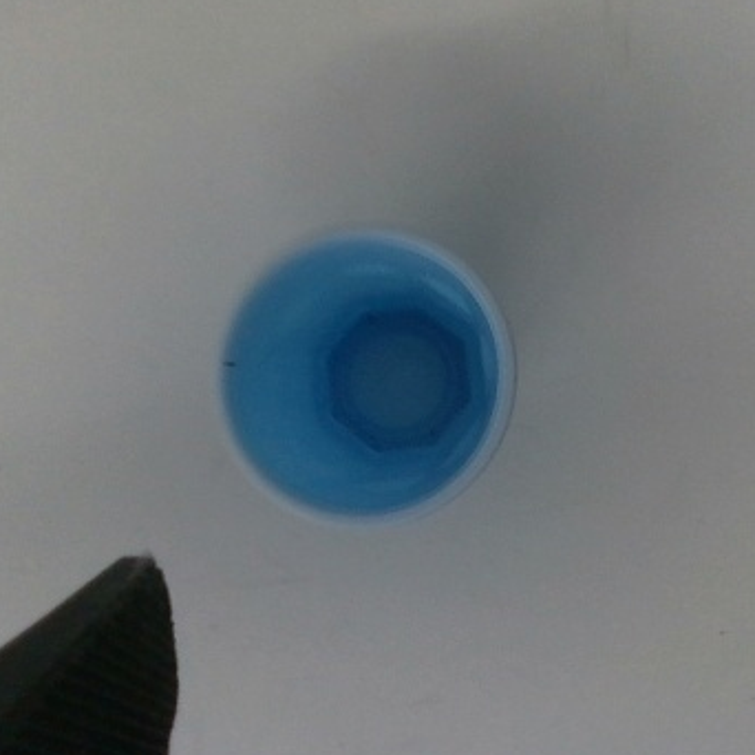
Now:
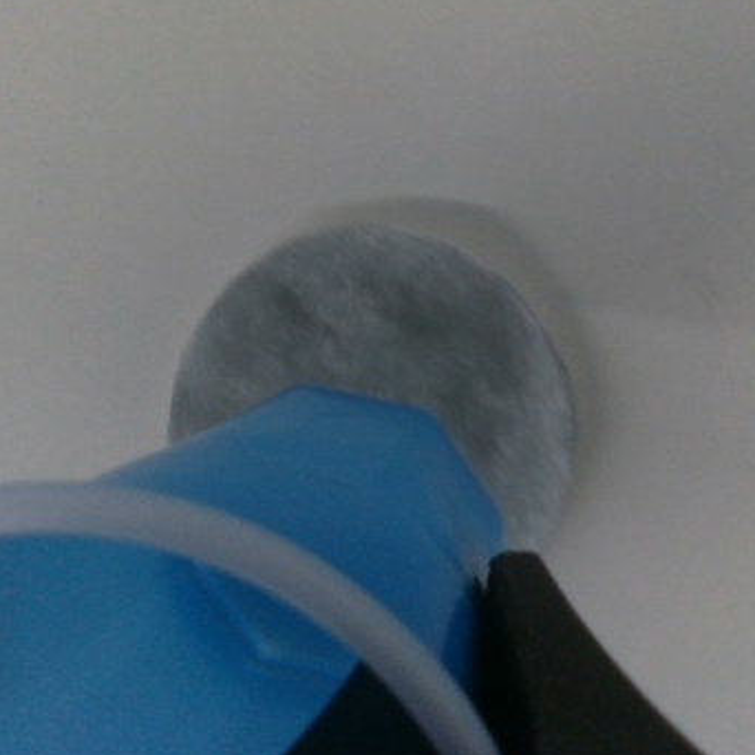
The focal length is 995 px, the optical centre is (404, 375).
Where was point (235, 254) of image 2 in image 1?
out of view
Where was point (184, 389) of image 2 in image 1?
out of view
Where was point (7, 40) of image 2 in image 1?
out of view
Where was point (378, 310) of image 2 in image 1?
out of view
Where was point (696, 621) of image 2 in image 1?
out of view
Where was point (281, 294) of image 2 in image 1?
out of view
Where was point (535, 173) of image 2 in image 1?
out of view
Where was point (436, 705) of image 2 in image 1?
on the gripper
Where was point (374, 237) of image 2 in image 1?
out of view
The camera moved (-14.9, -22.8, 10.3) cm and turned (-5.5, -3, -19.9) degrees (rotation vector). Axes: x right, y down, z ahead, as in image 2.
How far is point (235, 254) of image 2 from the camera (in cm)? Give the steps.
Match in image 1: out of view, so can't triangulate
Depth by eye ~ 23.0 cm
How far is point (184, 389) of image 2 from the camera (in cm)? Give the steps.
Match in image 1: out of view, so can't triangulate
Depth by eye ~ 22.9 cm
